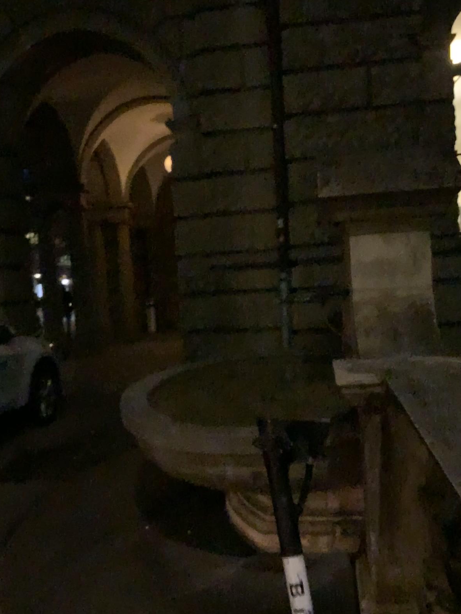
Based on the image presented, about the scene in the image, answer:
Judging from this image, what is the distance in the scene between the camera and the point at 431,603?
2.23m

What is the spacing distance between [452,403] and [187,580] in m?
1.83

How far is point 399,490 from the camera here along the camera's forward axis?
243 centimetres

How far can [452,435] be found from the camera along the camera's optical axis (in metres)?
1.54

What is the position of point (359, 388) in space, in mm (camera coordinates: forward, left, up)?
(2514, -520, -331)

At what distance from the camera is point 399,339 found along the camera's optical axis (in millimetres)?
3104

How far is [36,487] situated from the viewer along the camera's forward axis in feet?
15.1

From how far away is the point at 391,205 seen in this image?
3174mm

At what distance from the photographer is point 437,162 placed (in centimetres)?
328

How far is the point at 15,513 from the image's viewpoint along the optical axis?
4.12 meters

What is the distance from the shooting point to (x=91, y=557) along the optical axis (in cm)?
338

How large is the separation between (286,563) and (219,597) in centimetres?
172

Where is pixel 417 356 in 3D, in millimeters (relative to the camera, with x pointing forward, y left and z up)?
(2635, -792, -211)

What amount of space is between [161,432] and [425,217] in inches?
67.4

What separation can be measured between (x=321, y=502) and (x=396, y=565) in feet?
2.82

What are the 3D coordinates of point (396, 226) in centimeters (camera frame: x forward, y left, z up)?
(320, -85, 42)
